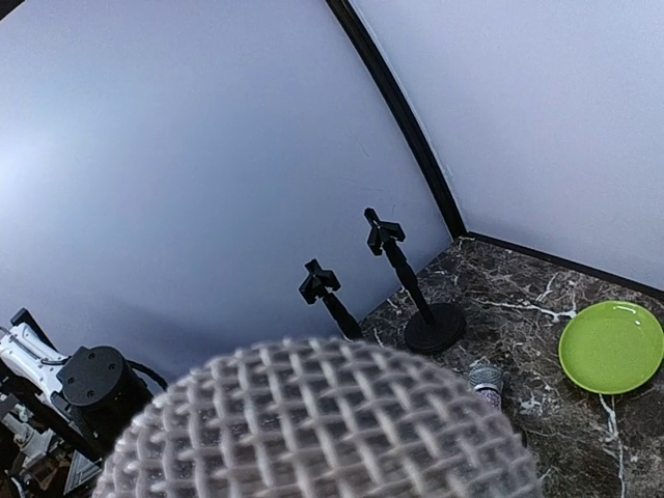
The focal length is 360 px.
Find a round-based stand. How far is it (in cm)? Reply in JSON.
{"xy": [425, 339], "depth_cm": 55.8}
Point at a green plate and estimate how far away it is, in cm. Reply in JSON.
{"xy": [612, 347], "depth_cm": 34.5}
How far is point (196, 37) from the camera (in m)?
0.538
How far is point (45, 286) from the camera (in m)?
0.526
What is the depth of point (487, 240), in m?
0.701
